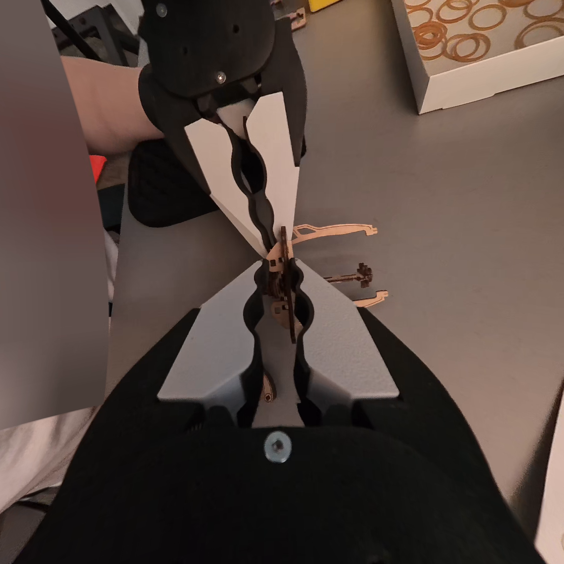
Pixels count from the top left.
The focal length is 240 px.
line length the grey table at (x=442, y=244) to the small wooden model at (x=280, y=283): 13.3 cm
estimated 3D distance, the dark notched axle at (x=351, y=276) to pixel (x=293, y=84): 11.9 cm
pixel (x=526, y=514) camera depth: 13.8 cm
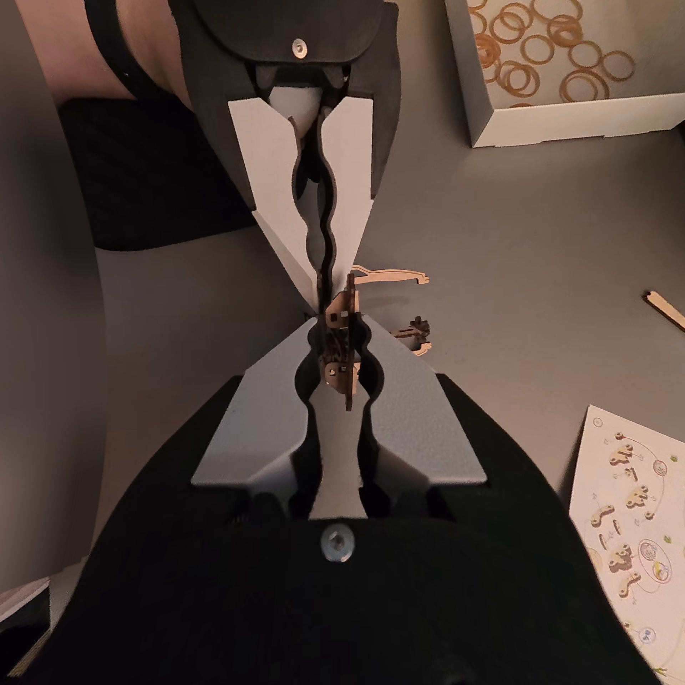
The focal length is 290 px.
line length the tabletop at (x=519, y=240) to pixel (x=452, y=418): 20.6 cm
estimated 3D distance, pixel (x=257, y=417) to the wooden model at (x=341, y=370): 8.2 cm
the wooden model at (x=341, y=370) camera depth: 15.8 cm
